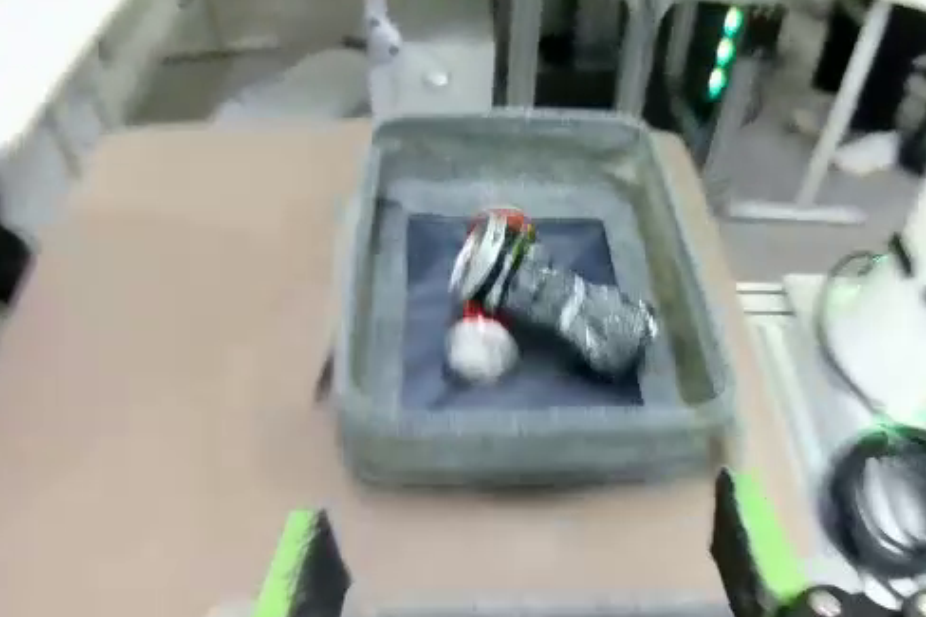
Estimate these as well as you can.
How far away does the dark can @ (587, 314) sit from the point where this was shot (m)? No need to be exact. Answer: 0.44 m
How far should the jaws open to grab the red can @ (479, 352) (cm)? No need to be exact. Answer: 4 cm
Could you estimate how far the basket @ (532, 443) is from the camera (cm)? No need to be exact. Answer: 35 cm
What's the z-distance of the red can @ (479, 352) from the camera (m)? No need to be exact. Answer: 0.42 m
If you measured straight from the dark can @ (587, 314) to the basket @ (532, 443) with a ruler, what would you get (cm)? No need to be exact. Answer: 12 cm
